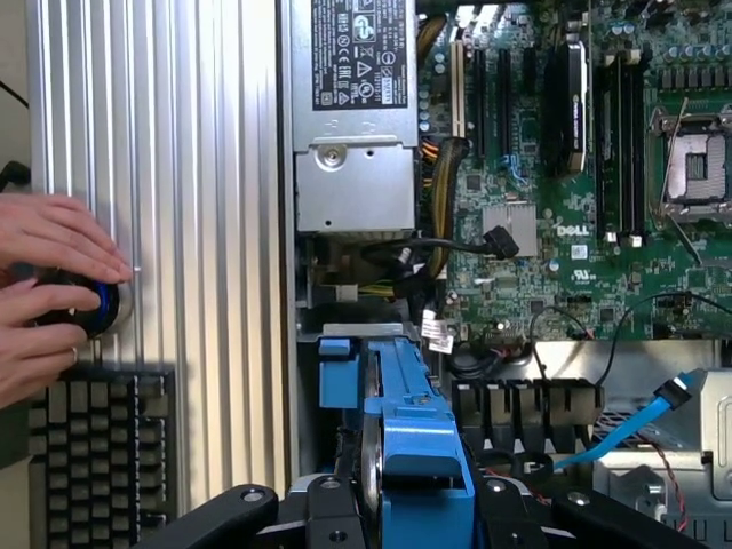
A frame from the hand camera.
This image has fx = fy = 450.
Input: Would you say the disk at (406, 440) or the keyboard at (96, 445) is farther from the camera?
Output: keyboard
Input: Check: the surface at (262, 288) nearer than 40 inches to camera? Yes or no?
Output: yes
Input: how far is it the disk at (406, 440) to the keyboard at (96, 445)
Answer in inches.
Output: 15.4
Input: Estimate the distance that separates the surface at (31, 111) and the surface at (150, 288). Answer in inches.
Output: 8.0
